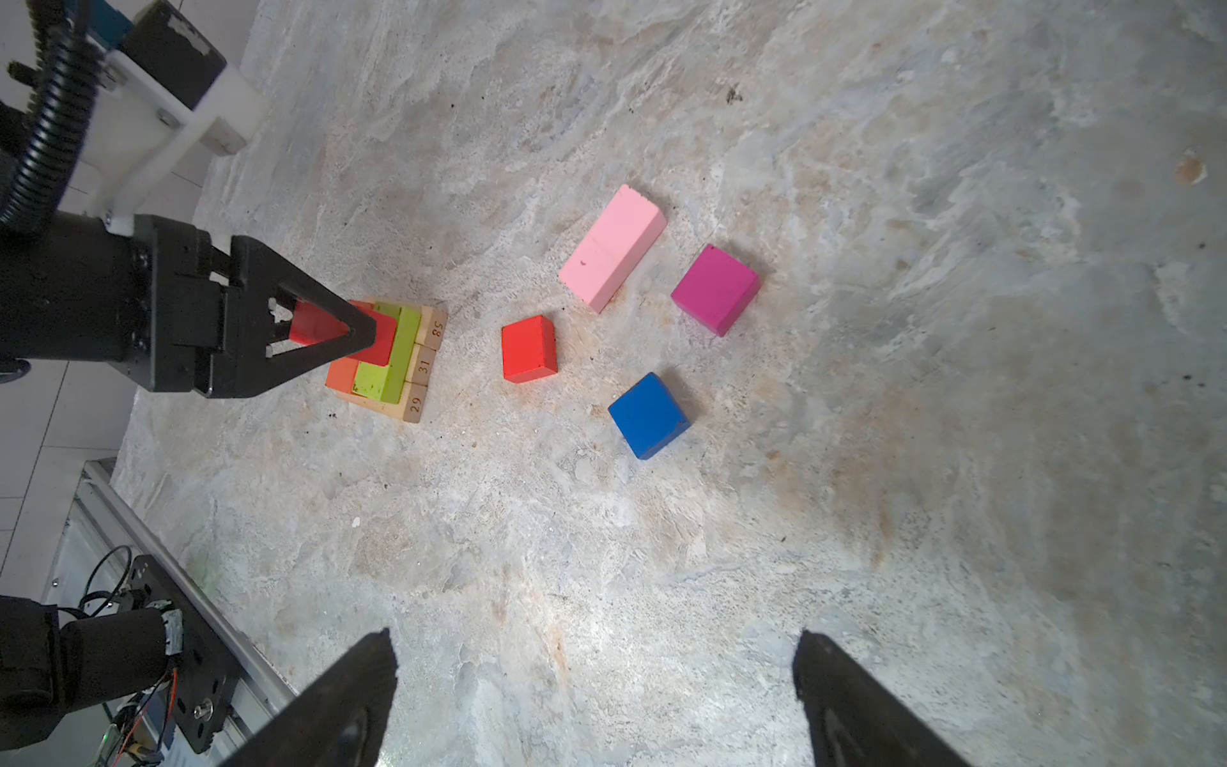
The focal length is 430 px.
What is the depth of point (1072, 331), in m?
0.159
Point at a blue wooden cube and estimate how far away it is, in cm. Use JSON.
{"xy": [647, 414], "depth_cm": 21.1}
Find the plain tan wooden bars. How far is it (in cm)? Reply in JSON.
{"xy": [425, 363], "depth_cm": 29.3}
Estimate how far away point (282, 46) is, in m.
0.453
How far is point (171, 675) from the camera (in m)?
0.362
